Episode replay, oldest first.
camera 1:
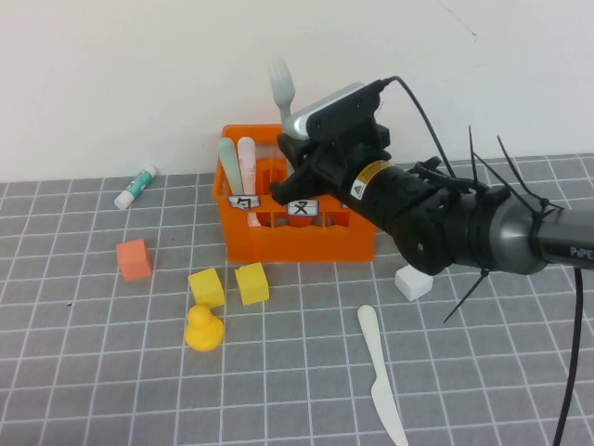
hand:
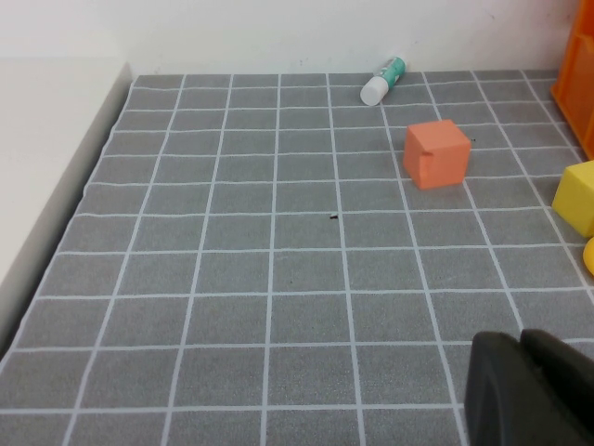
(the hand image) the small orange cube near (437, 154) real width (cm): 5
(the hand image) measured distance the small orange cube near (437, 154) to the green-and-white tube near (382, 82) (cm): 14
